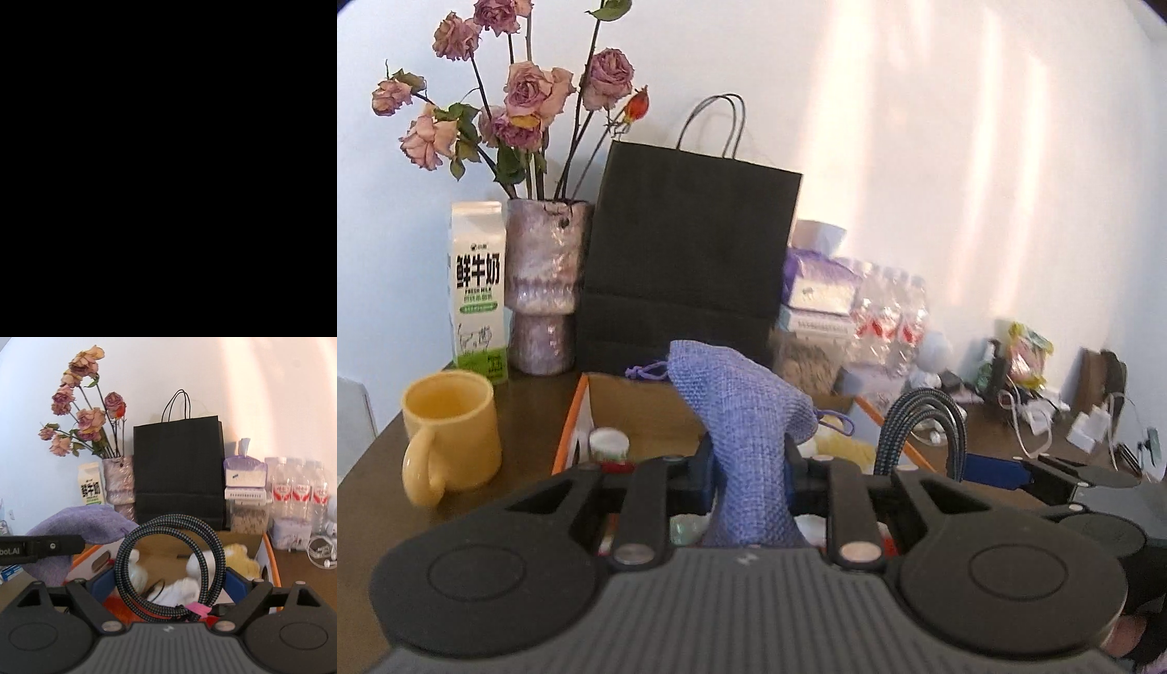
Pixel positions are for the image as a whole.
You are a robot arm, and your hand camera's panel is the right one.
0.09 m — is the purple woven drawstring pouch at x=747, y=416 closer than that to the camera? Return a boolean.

False

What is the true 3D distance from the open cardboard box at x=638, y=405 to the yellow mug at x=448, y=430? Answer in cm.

Just about 21 cm.

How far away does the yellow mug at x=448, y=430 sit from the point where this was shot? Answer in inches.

The yellow mug at x=448, y=430 sits about 9 in away.

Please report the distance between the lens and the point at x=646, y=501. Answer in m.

The depth is 0.08 m.

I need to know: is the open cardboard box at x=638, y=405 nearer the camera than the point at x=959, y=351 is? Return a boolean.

True

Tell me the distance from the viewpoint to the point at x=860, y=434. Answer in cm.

Looks like 45 cm.

